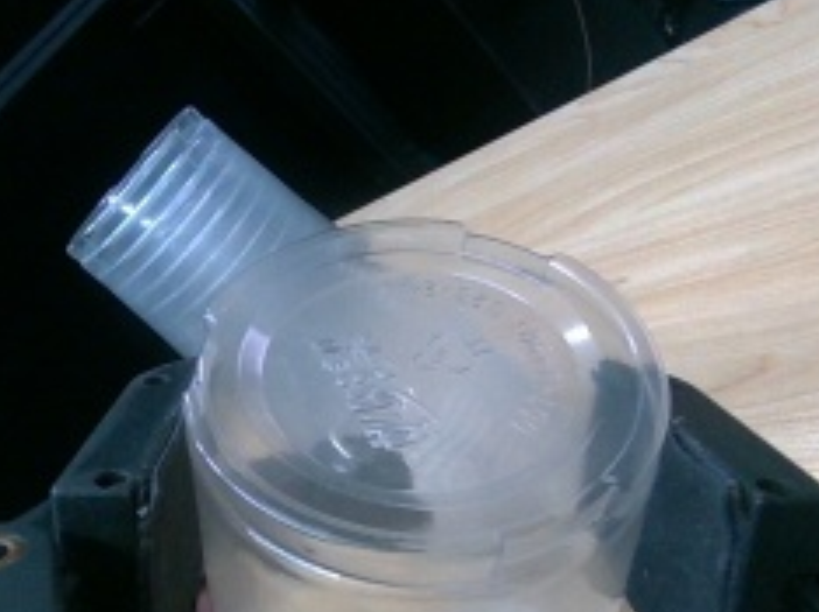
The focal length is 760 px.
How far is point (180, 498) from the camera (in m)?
0.080
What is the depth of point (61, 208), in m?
1.202
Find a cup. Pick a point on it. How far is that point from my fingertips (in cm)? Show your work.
Where the fingertips would meet: at (387, 428), depth ≈ 11.2 cm
Cup: at (197, 215), depth ≈ 18.5 cm
Ahead = object depth − fingertip depth = 18.5 − 11.2 = 7.3 cm
Right of the fingertips ≈ -4.0 cm
Down from the fingertips ≈ -4.8 cm
Distance = √(ahead² + right² + down²) = √(7.3² + (-4.0)² + (-4.8)²) = 9.6 cm
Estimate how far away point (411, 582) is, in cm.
6.9
